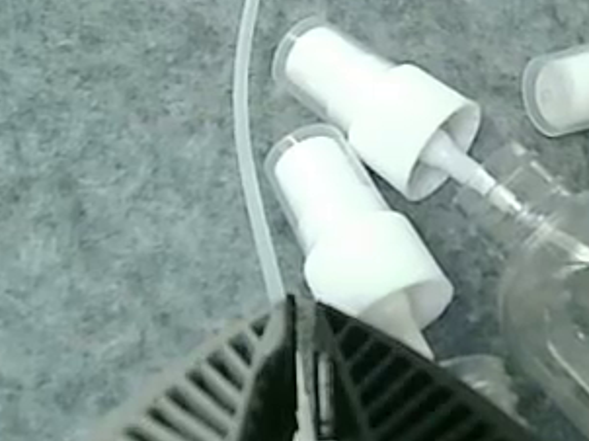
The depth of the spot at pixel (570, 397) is 16.1 centimetres.
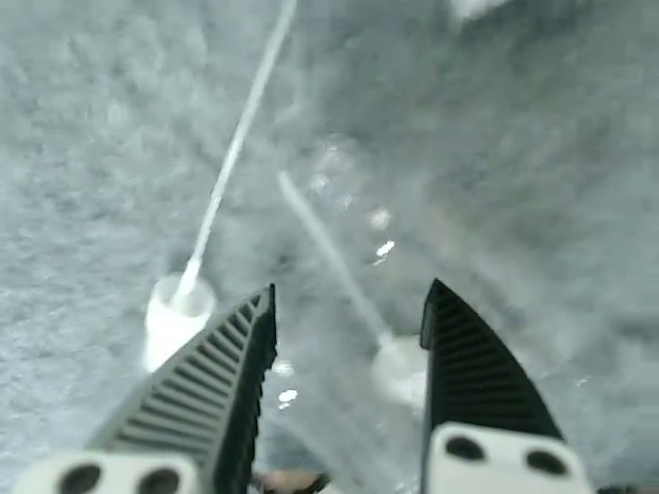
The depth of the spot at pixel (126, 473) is 6.9 centimetres.
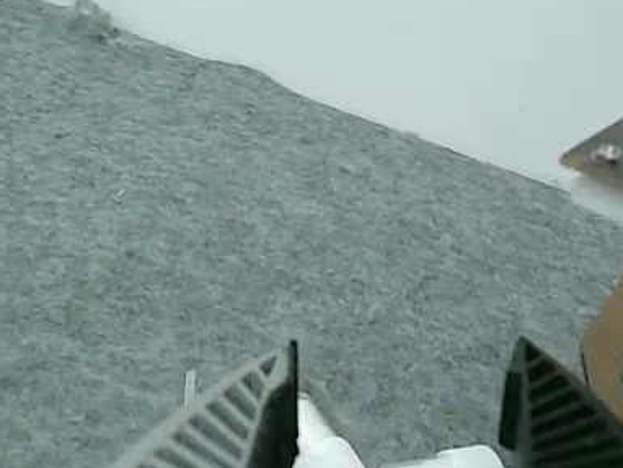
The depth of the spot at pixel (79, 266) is 36.2 centimetres.
